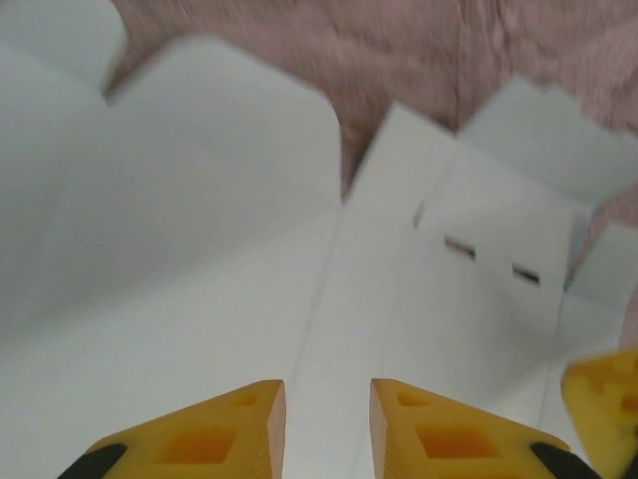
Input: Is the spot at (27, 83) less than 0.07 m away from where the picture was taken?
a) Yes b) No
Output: b) No
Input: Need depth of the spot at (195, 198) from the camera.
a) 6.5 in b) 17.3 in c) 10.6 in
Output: a) 6.5 in
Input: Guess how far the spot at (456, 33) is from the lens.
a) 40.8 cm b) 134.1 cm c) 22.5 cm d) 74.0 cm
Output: c) 22.5 cm
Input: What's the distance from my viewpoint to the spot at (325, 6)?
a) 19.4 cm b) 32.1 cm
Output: a) 19.4 cm
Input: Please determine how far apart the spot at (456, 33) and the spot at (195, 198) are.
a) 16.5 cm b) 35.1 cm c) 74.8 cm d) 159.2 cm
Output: a) 16.5 cm
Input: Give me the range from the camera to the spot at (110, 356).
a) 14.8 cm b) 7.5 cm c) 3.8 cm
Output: a) 14.8 cm
